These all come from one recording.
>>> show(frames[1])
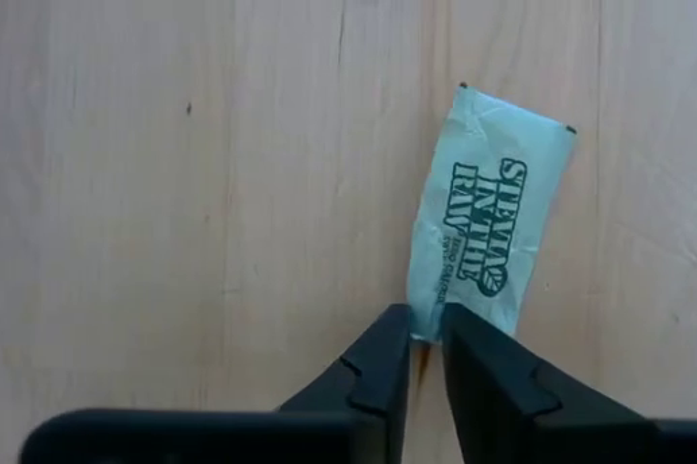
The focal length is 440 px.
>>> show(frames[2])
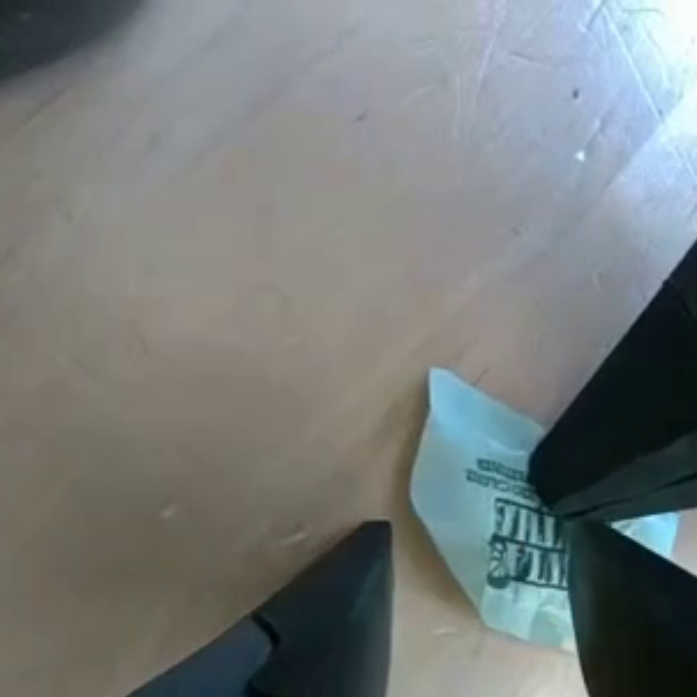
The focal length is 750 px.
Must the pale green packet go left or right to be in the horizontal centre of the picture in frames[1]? left
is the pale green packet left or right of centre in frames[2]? right
